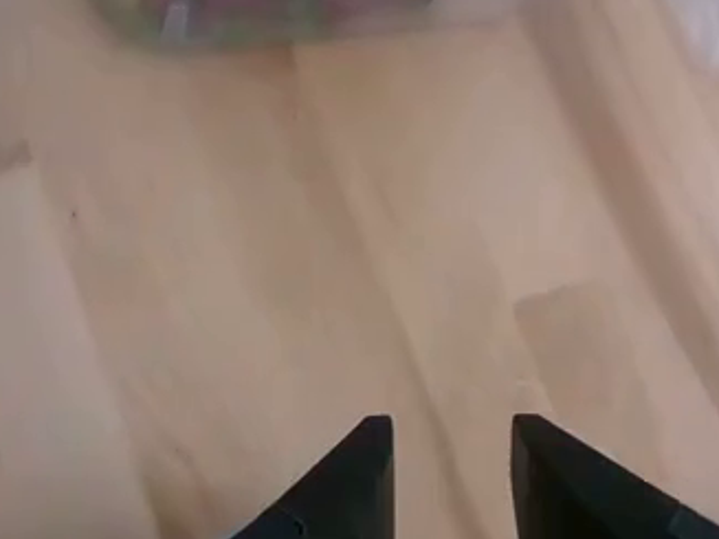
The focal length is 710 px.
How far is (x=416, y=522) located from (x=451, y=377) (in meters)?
0.049

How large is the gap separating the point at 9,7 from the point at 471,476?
205 mm

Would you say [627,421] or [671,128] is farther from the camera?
[671,128]

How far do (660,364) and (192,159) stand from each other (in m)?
0.190

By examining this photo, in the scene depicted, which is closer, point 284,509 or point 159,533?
point 284,509

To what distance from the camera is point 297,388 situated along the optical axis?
0.218 metres

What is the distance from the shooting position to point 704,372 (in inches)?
11.06

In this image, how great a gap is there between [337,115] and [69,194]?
95 mm

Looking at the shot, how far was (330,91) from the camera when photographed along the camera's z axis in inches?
10.30

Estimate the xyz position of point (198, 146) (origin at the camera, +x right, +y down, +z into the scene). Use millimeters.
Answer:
(-51, -39, 235)

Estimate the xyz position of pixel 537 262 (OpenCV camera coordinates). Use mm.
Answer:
(68, -2, 269)

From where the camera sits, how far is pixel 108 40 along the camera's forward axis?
0.237 metres

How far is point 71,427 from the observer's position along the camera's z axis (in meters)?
0.191

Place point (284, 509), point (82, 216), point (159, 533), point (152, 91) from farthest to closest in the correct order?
point (152, 91), point (82, 216), point (159, 533), point (284, 509)

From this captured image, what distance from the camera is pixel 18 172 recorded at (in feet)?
0.693

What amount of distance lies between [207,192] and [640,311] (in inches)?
6.78

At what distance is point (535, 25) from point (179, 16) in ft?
0.518

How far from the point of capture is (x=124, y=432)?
195 millimetres

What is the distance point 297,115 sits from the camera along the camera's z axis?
253 mm

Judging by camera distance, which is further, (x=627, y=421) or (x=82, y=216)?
(x=627, y=421)

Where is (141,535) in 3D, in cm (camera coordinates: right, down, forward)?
(-5.7, 7.1, 18.7)

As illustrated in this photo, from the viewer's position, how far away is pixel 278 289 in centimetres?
22.7

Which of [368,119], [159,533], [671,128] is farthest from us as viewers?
[671,128]
